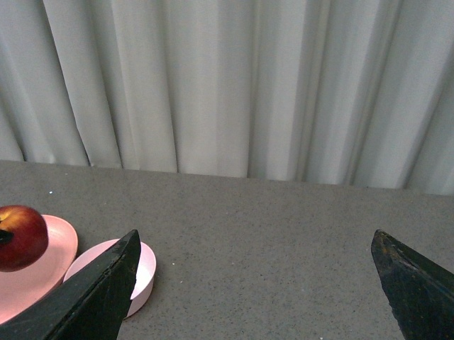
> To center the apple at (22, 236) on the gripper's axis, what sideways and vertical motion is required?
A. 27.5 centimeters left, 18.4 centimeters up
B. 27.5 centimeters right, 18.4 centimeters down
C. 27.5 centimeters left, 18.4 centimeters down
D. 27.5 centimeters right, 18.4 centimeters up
C
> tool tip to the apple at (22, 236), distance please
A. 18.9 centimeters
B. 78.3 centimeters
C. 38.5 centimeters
C
